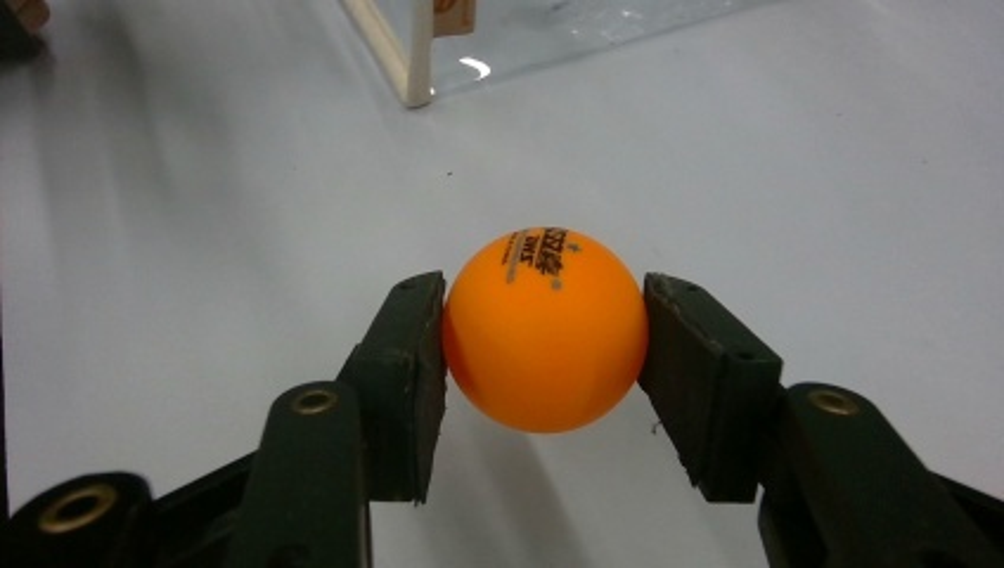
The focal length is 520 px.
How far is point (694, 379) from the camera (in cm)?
7.4
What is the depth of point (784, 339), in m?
0.165
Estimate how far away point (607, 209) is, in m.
0.187
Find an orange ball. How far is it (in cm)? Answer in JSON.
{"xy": [545, 323], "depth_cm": 7.2}
